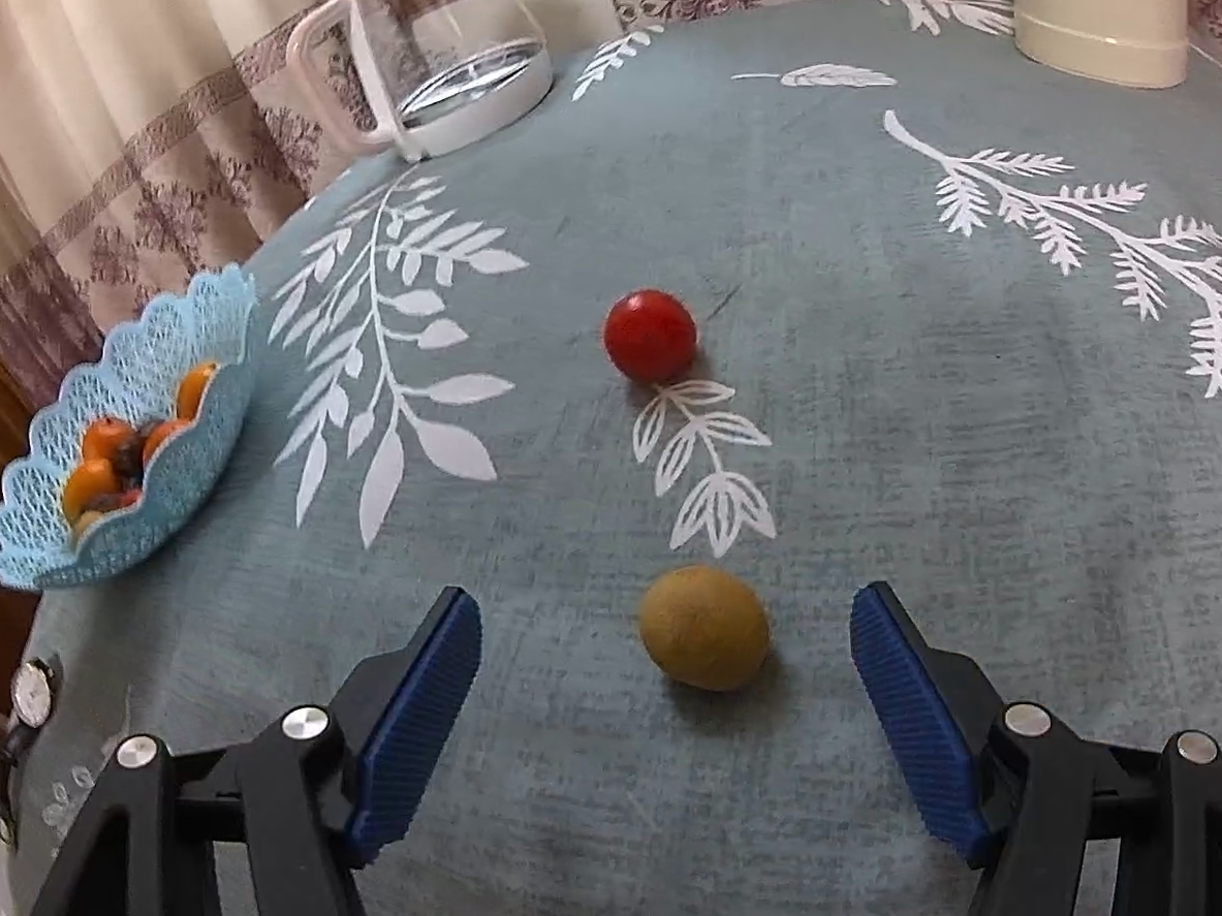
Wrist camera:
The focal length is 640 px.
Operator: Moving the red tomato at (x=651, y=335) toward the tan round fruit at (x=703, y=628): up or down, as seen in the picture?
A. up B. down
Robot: B. down
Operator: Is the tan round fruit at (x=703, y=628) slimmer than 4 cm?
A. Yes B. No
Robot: A. Yes
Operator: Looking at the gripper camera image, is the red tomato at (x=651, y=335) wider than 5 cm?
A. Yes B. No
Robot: B. No
